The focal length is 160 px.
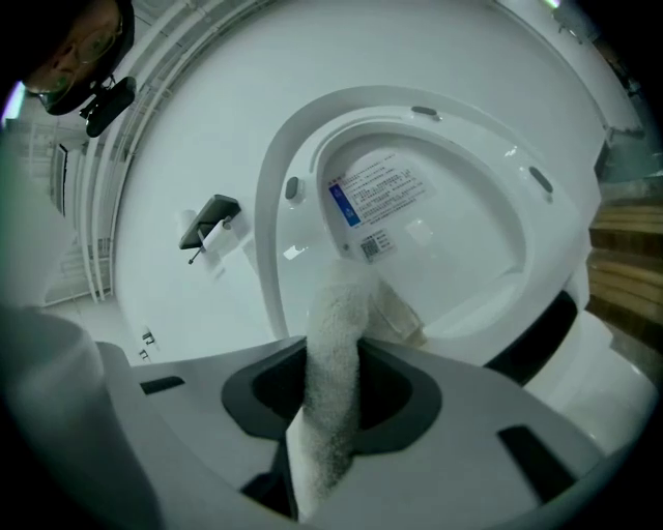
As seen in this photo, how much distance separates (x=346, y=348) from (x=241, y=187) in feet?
1.894

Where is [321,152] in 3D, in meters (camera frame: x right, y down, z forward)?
(-0.016, -0.168, 0.211)

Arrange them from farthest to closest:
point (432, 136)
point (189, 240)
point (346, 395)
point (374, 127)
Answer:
1. point (189, 240)
2. point (374, 127)
3. point (432, 136)
4. point (346, 395)

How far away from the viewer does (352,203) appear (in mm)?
233

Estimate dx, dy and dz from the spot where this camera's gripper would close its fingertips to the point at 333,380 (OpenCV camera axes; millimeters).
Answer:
(7, 17, -28)

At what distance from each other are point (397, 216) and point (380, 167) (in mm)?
90

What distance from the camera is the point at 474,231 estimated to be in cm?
17.7

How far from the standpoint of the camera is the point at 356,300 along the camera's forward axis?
0.315 feet

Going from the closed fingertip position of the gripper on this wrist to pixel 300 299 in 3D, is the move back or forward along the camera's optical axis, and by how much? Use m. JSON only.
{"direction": "forward", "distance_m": 0.053}

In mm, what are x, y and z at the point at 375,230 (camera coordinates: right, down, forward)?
(63, -46, 221)

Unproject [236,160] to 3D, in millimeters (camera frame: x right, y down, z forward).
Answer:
(-340, -360, 448)

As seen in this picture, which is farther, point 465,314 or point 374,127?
point 374,127

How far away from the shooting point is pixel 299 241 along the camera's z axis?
0.589 ft

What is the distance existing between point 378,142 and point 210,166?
2.116ft

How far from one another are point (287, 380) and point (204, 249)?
69.9 cm

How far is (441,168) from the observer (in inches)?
7.62

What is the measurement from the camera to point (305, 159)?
212 mm

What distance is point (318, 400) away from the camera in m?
0.076

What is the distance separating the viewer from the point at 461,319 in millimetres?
177

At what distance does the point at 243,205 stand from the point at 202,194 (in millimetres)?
252

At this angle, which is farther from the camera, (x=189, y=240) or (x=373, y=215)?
(x=189, y=240)

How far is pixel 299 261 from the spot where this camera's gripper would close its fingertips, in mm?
90

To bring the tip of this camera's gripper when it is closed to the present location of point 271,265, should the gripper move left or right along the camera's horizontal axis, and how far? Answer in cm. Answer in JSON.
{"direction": "left", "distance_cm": 6.9}

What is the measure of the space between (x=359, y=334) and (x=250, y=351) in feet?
0.214

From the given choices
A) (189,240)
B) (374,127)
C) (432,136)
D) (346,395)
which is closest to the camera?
(346,395)

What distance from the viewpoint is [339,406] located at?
73 millimetres

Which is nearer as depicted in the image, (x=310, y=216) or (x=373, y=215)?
(x=310, y=216)
